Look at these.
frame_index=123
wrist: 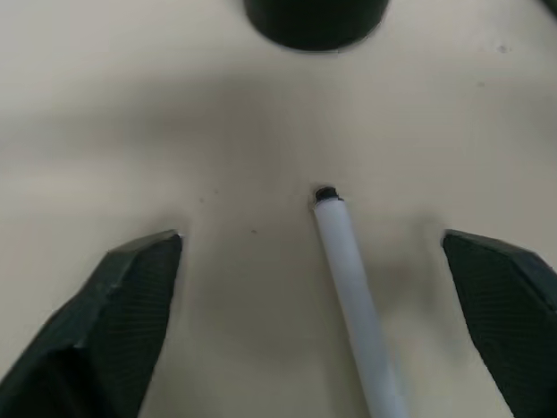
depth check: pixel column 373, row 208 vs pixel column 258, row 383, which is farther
Pixel column 373, row 208.
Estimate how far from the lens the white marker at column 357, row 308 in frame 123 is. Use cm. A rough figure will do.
10 cm.
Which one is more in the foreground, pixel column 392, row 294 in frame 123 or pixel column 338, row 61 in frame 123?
Pixel column 392, row 294 in frame 123.
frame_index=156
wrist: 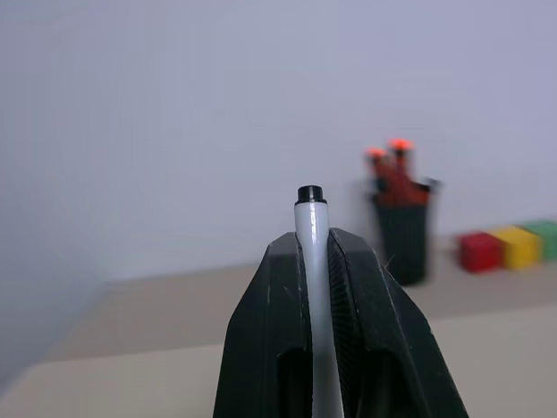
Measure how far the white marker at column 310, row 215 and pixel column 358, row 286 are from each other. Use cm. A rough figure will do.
4 cm.
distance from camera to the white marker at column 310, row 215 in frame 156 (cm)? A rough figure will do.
10 cm.
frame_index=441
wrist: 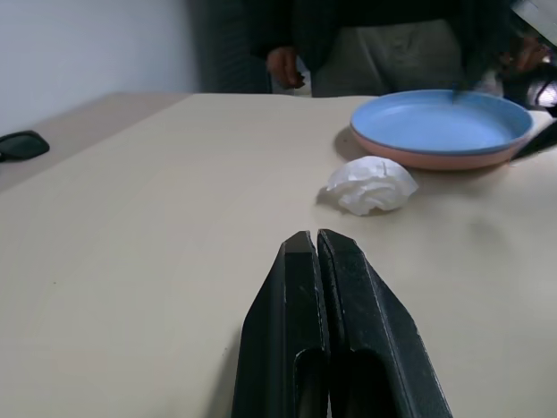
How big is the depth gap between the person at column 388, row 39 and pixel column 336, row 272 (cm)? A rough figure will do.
71 cm.
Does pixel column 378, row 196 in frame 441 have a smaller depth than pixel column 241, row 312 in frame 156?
Nope.
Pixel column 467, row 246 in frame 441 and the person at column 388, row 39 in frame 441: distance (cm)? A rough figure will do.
67 cm.
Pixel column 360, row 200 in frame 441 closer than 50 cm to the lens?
Yep.
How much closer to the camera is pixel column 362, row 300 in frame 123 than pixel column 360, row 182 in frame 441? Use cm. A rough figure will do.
19 cm.
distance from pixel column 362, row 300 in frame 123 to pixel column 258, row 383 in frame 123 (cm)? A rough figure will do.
4 cm.
